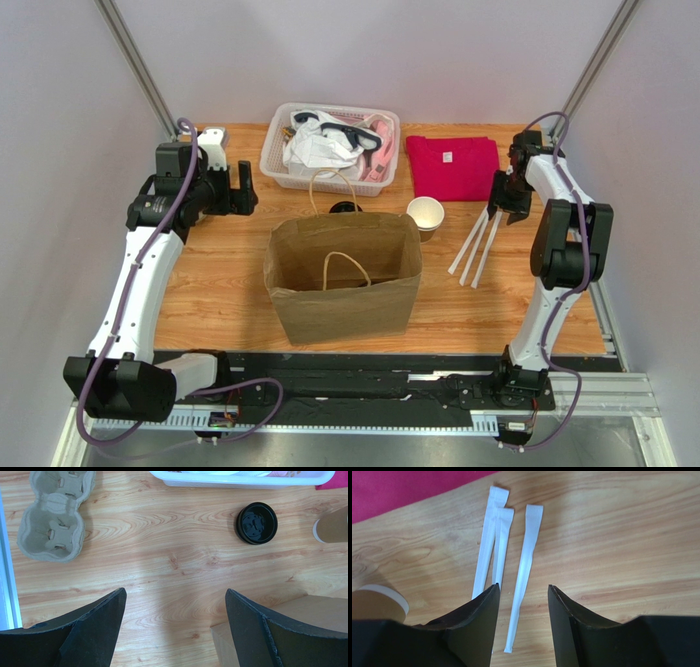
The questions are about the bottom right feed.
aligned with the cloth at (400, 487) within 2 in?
nope
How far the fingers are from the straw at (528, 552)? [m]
0.041 m
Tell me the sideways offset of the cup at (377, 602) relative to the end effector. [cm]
left by 16.9 cm
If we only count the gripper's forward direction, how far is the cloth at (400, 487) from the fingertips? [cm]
5.1 cm
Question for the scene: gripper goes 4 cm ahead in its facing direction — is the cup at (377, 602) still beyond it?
nope
